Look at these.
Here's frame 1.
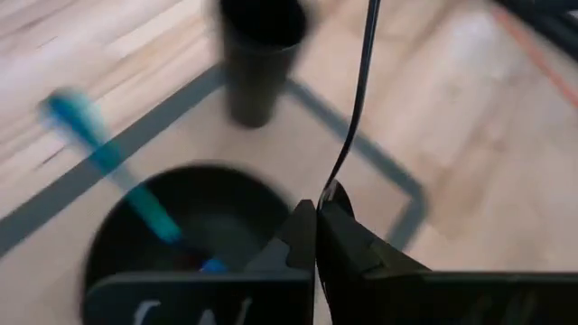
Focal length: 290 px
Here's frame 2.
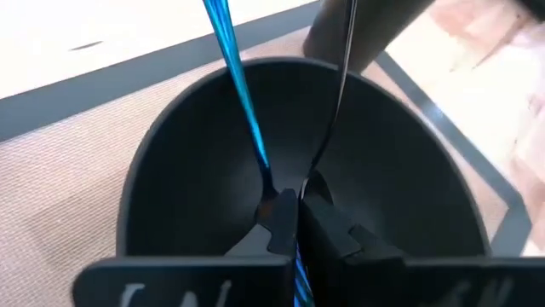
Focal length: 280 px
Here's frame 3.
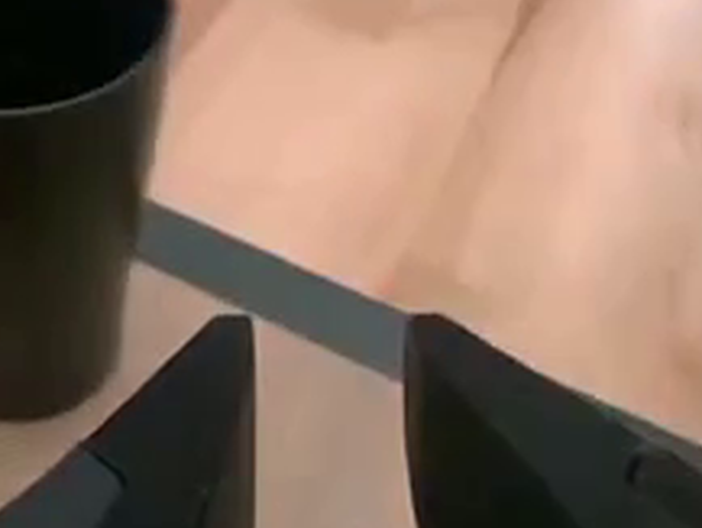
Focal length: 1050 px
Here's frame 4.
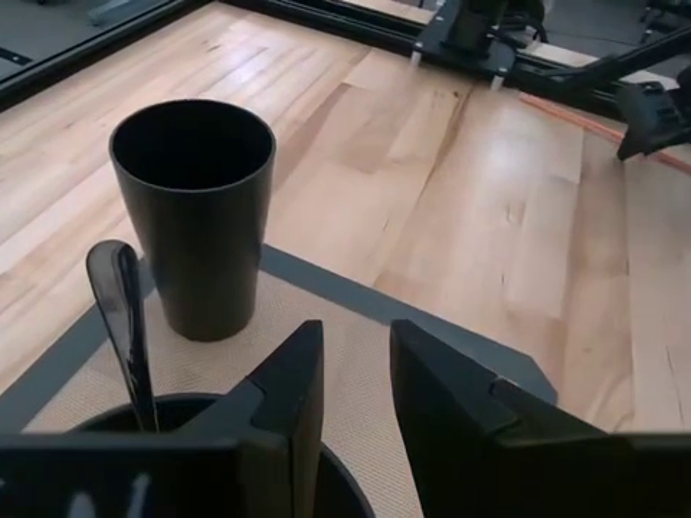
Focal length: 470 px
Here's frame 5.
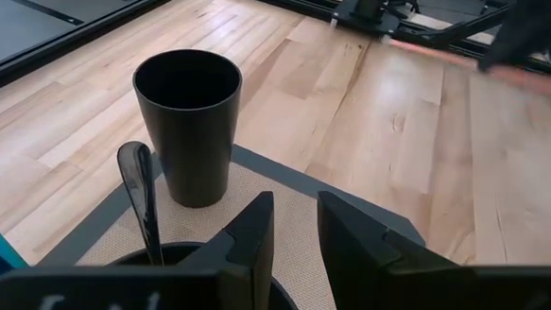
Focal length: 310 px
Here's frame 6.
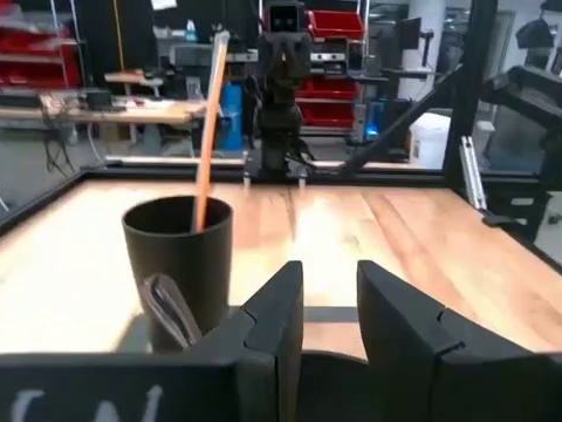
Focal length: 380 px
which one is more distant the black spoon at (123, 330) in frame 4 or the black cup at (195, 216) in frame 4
the black cup
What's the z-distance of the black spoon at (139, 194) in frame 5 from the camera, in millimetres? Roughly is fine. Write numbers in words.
one hundred eighty-four millimetres
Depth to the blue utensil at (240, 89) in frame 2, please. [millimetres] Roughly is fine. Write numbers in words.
one hundred twelve millimetres
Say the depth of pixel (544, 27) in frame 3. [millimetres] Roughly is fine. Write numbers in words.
four hundred seventy-five millimetres
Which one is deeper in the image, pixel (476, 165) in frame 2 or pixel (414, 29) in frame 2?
pixel (414, 29) in frame 2
